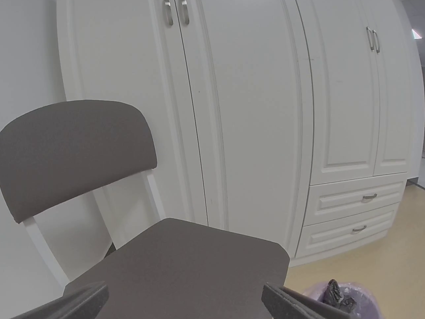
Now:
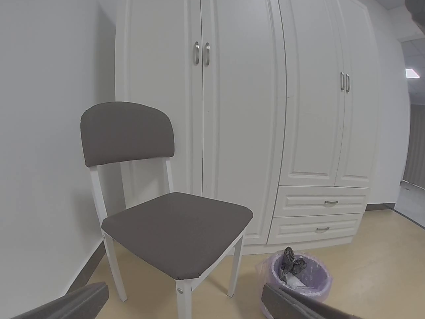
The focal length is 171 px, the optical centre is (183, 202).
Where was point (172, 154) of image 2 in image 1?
[154, 164]
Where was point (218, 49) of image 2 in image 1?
[199, 0]
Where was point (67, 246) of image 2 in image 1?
[47, 298]
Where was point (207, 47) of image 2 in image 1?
[182, 1]
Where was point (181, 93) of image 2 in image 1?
[154, 70]
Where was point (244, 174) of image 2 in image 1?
[264, 176]
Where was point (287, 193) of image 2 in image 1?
[320, 193]
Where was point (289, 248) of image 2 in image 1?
[333, 281]
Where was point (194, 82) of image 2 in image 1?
[172, 51]
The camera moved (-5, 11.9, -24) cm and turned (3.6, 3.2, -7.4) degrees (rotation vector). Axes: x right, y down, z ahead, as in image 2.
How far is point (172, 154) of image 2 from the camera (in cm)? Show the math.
Match in image 1: (154, 164)
Lens distortion: small
With the camera's turn undone = (154, 164) rotated by (-3.6, -3.2, 7.4) degrees = (149, 171)
Disparity in x = 149 - 172 = -23 px
Pixels from centre = 149 - 183 = -34 px
Depth = (focal length · move right - pixels from centre · move ahead) / disparity = (171 · (-5) - (-34) · (-24)) / (-23) = (-855 - 816) / (-23) = -1671 / (-23) = 72.7 cm
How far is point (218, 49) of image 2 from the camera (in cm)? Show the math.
Match in image 1: (199, 0)
Lens distortion: too large to triangulate
Estimated depth ≈ 58.9 cm
